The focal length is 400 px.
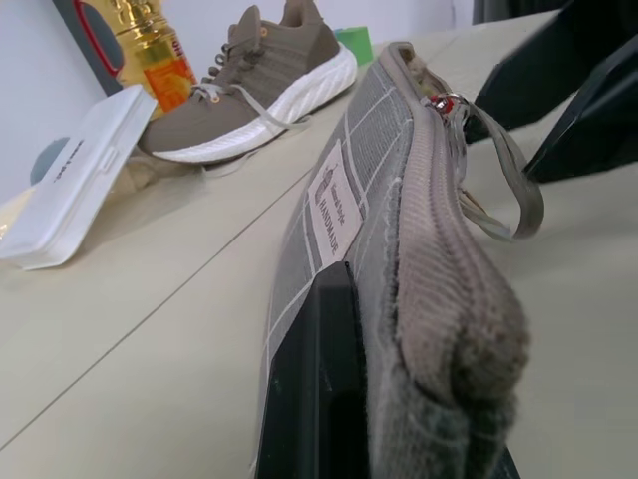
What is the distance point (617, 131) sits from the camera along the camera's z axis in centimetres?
10.7

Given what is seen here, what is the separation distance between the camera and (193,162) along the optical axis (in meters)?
0.384

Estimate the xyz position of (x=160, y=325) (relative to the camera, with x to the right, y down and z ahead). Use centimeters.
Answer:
(-8.5, 4.6, 21.6)

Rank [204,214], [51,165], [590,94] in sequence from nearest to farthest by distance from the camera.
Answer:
1. [590,94]
2. [204,214]
3. [51,165]

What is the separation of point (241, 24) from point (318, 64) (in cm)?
9.0

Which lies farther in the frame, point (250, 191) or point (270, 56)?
point (270, 56)

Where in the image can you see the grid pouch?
[374, 180]

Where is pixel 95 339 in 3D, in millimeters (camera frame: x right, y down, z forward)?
(-127, 57, 224)

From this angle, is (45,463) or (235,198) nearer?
(45,463)

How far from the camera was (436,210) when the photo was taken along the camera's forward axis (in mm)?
70

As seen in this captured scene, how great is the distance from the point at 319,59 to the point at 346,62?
0.122ft

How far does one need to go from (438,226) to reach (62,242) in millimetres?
324

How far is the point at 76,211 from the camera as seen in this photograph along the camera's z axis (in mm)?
316

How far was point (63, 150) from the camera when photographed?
37.7 cm

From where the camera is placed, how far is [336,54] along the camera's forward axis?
0.451 m

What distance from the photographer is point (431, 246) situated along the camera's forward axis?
6.5 cm

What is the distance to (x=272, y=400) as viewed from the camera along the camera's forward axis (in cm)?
6.9

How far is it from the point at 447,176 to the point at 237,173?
1.023 ft
